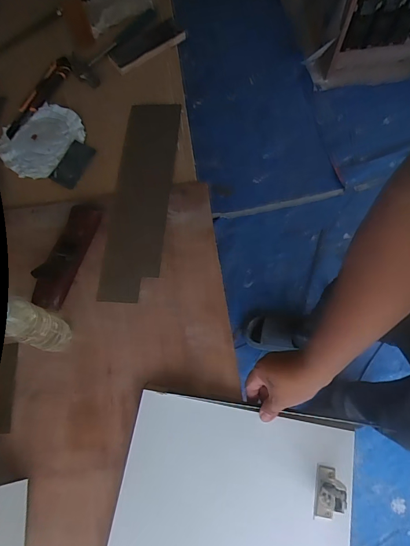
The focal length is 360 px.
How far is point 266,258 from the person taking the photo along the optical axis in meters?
1.306

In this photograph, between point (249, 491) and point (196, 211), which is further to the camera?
point (196, 211)

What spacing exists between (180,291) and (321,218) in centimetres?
89.3

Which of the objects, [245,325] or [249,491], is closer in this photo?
[249,491]

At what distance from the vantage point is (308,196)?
1.389m

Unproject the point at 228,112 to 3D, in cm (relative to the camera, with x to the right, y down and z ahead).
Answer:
(9.5, -65.5, 148.2)

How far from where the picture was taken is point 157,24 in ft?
2.767

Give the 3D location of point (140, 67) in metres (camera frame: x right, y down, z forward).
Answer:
(-0.145, -0.461, 0.812)

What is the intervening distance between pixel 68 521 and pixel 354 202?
1.285 meters

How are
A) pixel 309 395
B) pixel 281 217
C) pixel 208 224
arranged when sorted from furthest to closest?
pixel 281 217 → pixel 208 224 → pixel 309 395

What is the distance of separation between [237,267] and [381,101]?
36.80 inches

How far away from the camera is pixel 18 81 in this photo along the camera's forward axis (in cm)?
88.7

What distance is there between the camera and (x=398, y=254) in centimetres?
33.8

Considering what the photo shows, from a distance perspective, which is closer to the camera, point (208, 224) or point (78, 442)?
point (78, 442)

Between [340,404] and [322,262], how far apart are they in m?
0.558

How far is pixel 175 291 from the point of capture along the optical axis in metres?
0.621

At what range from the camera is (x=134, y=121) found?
77.7 cm

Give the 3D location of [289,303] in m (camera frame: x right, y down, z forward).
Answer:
(0.291, 0.106, 1.246)

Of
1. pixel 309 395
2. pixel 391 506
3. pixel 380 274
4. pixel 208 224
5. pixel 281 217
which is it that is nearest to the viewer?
pixel 380 274

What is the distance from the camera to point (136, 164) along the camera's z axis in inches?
28.53

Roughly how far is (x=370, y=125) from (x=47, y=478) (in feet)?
5.226

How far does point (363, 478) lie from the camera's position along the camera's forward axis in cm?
106.0

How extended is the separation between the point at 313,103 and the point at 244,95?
28.9cm
